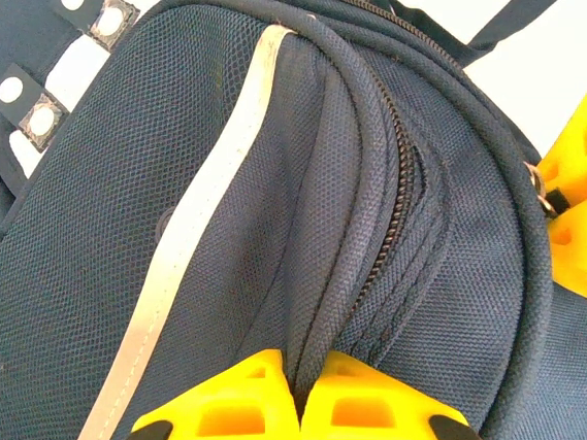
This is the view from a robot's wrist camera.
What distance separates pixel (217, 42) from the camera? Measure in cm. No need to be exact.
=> From the viewpoint of this photo, pixel (217, 42) is 11 cm away.
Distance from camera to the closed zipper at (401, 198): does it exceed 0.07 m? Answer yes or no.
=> yes
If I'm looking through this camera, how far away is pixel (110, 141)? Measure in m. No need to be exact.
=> In this image, the depth of pixel (110, 141) is roughly 0.13 m.
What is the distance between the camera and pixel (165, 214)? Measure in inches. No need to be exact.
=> The estimated depth of pixel (165, 214) from the camera is 5 in.
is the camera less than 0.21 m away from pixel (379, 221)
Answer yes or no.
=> yes
